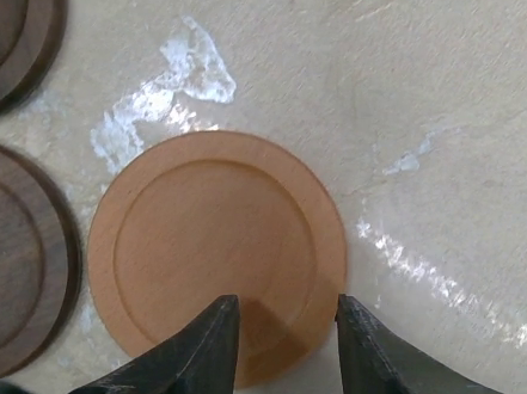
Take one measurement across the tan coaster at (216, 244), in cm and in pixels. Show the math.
True span ≈ 9.0 cm
Edge pixels: (94, 217), (344, 290)
Apparent span = sqrt((344 - 94)^2 + (290 - 217)^2) = 260 px
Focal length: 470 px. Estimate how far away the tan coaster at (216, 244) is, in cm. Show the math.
Distance = focal length * true span / apparent span = 470 * 9.0 / 260 = 16.3 cm
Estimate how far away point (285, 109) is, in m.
0.163
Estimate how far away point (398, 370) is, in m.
0.085
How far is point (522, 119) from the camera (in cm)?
16.0
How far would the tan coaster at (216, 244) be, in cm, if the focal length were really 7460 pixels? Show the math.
Distance = focal length * true span / apparent span = 7460 * 9.0 / 260 = 258.2 cm
